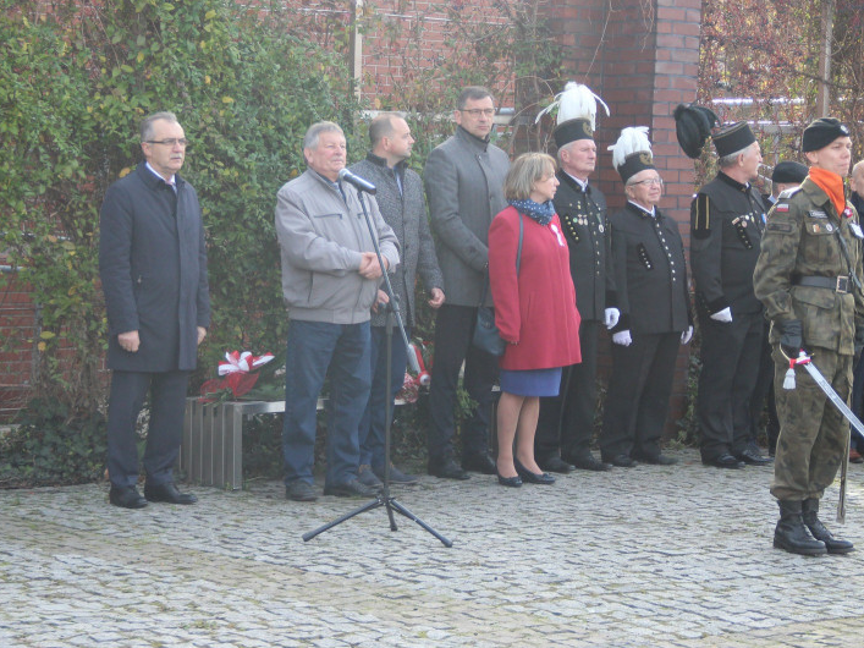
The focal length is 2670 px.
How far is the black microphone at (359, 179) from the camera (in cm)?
1266.0
